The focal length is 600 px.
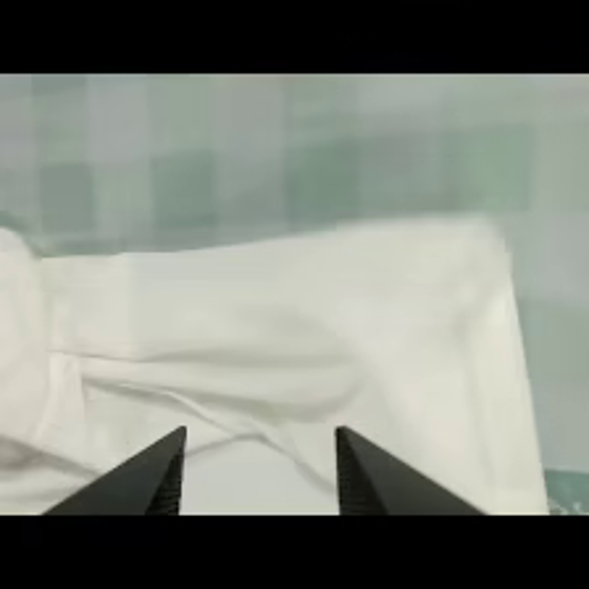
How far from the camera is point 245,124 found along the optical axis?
1.050 feet

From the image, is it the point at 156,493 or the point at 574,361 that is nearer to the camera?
the point at 156,493

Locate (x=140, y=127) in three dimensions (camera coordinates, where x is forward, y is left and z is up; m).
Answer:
(0.339, 0.065, 0.112)

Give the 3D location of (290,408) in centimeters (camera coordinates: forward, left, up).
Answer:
(33.6, -1.9, -4.6)

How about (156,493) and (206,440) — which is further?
(206,440)

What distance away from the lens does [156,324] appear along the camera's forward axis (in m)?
0.36

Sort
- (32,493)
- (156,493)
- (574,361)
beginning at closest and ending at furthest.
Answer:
1. (156,493)
2. (574,361)
3. (32,493)

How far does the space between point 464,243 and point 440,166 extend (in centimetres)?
3.8

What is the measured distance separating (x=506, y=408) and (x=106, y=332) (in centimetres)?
23.0

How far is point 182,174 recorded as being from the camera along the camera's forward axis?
13.22 inches

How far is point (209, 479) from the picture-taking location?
362 mm

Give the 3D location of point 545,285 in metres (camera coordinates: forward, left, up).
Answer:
(0.281, -0.135, 0.020)

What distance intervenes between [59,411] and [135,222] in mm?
130

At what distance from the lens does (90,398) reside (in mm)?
381

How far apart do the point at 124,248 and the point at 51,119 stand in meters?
0.09

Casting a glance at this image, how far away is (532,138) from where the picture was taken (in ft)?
0.90

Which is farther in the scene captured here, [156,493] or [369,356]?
[369,356]

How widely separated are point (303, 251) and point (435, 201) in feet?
0.23

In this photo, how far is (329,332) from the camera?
32.2 cm

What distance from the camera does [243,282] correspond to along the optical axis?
33.5cm

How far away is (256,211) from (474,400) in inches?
5.88

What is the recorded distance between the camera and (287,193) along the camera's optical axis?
319 mm

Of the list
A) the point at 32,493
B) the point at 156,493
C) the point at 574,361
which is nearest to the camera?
the point at 156,493
